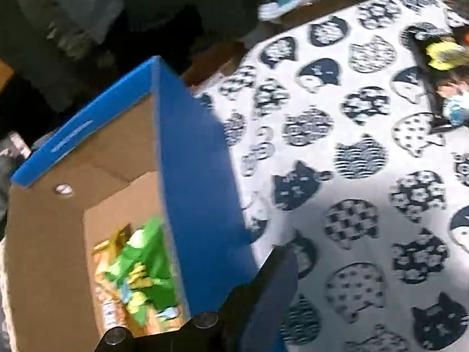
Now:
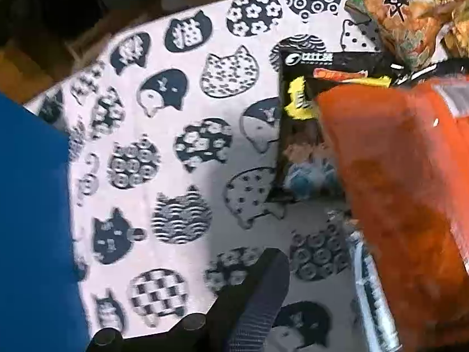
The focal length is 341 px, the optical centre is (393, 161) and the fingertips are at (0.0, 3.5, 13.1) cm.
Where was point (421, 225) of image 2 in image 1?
out of view
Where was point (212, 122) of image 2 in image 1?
[369, 89]
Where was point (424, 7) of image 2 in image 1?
out of view
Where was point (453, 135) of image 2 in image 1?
out of view
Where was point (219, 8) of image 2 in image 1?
[348, 12]
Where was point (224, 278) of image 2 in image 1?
[407, 196]
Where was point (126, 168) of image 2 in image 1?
[302, 130]
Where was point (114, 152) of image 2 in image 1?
[287, 122]
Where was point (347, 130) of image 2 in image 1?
out of view
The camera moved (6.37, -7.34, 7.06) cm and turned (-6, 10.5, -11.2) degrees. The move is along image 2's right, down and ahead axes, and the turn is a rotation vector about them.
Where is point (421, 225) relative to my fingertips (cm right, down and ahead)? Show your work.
In image 1: out of view, so can't triangulate
Depth: about 13.2 cm
Right of the camera = (x - centre x) * depth / focal length = (421 - 393) * 13.2 / 341 = 1.1 cm
Down from the camera = (y - centre y) * depth / focal length = (225 - 161) * 13.2 / 341 = 2.5 cm
From the fingertips = (right, down, depth) - fingertips = (1.1, 2.5, 13.2) - (0.0, 3.5, 13.1) = (1.1, -1.0, 0.1) cm
Is that point where the fingertips would close? yes
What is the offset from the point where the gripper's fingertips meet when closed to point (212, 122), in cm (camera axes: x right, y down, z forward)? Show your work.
In image 1: (369, 89)
Lens distortion: too large to triangulate
Depth: about 20.2 cm
Right of the camera: about -12.0 cm
Down from the camera: about -2.6 cm
From the fingertips = (right, down, depth) - fingertips = (-12.0, -2.6, 20.2) - (0.0, 3.5, 13.1) = (-12.0, -6.1, 7.1) cm
Is that point where the fingertips would close? no
